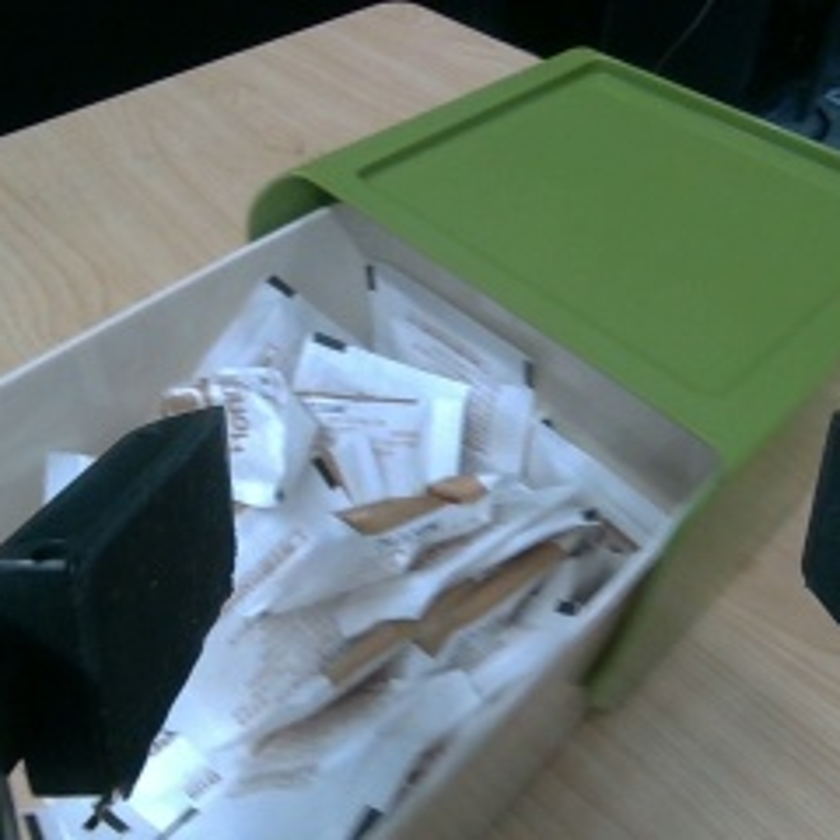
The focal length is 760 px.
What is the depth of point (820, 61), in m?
1.506
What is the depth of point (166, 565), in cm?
7.6
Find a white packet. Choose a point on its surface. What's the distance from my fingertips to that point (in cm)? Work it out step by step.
Where the fingertips would meet: pixel (503, 463), depth ≈ 11.2 cm
White packet: pixel (425, 334), depth ≈ 23.3 cm
Ahead = object depth - fingertip depth = 23.3 - 11.2 = 12.1 cm
Right of the fingertips ≈ -1.4 cm
Down from the fingertips ≈ -3.3 cm
Distance = √(ahead² + right² + down²) = √(12.1² + (-1.4)² + (-3.3)²) = 12.6 cm
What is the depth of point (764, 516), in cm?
22.1
